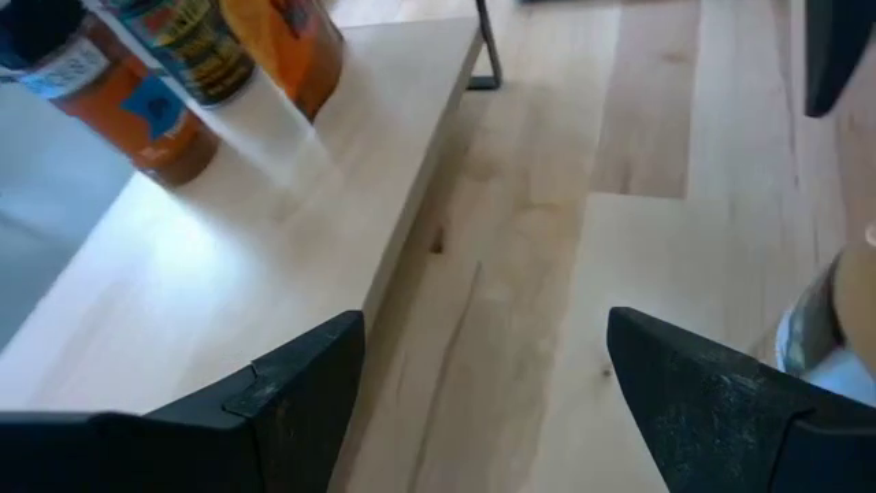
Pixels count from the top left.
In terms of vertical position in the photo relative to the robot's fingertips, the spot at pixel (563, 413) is further down.
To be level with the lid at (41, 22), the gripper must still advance 10.6 centimeters.
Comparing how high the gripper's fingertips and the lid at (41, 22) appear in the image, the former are lower.
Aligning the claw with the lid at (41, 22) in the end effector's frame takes 17.6 centimeters to the left and 8.2 centimeters up.
